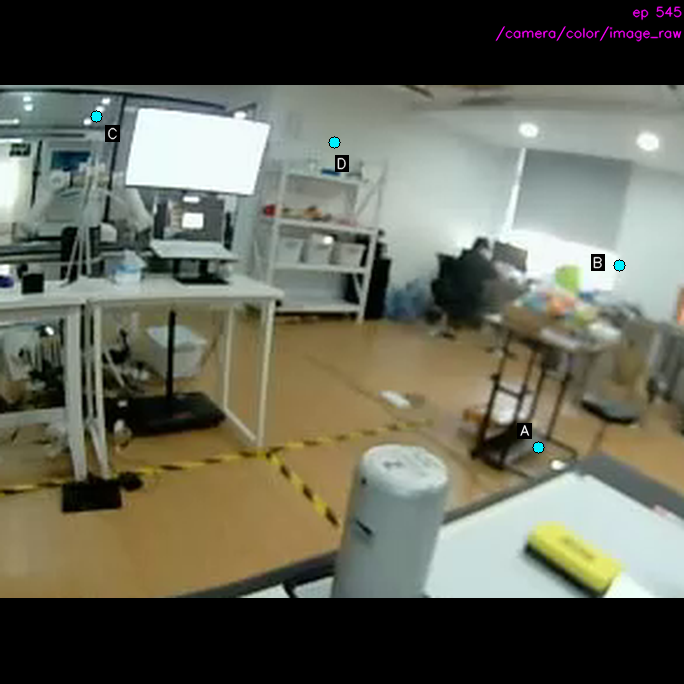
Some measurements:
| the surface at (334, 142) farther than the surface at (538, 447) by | 2.17 meters. |
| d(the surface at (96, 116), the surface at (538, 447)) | 5.54 meters. |
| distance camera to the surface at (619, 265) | 4.41 meters. |
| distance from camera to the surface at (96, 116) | 4.76 meters. |
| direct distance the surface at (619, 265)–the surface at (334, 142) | 3.16 meters. |
